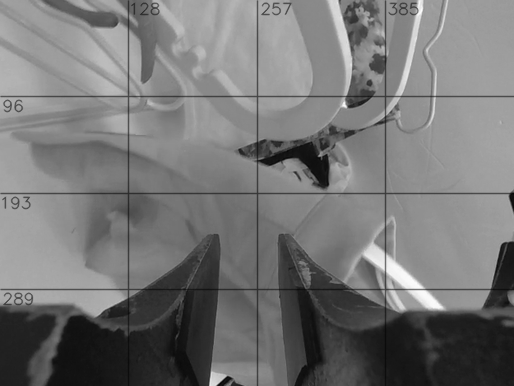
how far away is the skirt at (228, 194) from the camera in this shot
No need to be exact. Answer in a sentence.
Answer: From the lens, the skirt at (228, 194) is about 24 centimeters away.
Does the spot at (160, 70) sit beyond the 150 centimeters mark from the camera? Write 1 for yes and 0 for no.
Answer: 0
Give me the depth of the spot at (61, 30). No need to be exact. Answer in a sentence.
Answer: The spot at (61, 30) lies at roughly 55 centimeters from the camera.
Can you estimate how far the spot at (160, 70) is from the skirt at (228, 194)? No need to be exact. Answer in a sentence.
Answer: The distance separating the skirt at (228, 194) and the spot at (160, 70) is roughly 48 centimeters.
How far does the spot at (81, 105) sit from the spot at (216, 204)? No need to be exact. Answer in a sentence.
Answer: The distance from the spot at (216, 204) to the spot at (81, 105) is 36 centimeters.
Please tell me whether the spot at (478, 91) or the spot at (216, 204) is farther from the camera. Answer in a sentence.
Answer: As for the spot at (478, 91) and the spot at (216, 204), the farther away is the spot at (478, 91).
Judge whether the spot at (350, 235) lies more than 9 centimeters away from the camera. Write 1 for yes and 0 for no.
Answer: 1
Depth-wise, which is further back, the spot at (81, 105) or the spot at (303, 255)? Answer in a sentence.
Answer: Of the spot at (81, 105) and the spot at (303, 255), the camera is farther from the spot at (81, 105).
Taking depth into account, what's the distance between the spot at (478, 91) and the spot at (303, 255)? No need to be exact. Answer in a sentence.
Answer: The estimated distance from the spot at (303, 255) to the spot at (478, 91) is 65 centimeters.
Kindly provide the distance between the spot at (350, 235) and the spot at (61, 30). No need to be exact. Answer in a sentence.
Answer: The vector from the spot at (350, 235) to the spot at (61, 30) has a length of 57 centimeters.
